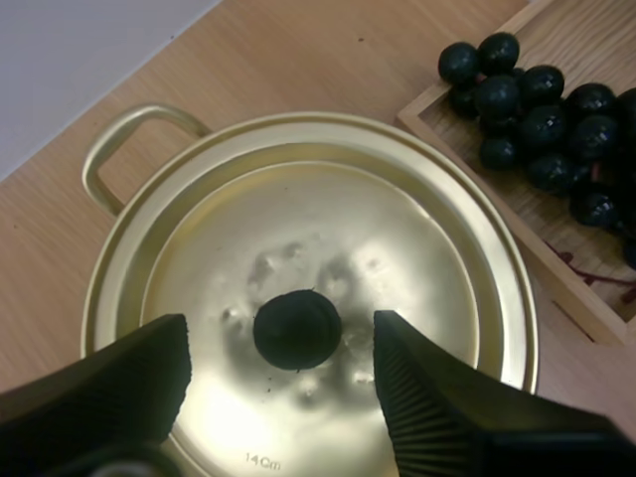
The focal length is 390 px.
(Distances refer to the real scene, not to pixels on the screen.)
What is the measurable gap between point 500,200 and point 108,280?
0.602ft

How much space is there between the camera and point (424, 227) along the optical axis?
0.502 ft

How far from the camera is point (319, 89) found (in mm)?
241

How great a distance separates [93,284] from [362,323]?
4.11 inches

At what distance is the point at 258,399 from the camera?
141 millimetres

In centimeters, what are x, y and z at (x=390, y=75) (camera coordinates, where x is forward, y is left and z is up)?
(23.9, -4.0, 10.1)

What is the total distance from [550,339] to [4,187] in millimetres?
342

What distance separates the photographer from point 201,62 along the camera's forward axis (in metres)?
0.251

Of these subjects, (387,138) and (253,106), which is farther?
(253,106)

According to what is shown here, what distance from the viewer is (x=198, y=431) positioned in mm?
145

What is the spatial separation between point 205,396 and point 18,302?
0.168 m

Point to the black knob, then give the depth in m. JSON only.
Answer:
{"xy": [296, 329], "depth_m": 0.119}

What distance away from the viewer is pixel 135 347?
0.094m

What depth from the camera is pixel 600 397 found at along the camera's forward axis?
0.200 m

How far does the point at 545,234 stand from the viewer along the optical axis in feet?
0.680

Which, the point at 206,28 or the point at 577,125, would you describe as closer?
the point at 577,125

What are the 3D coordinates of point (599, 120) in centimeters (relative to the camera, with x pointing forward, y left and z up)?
(17.1, -12.3, 5.2)

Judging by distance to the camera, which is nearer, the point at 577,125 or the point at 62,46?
the point at 577,125
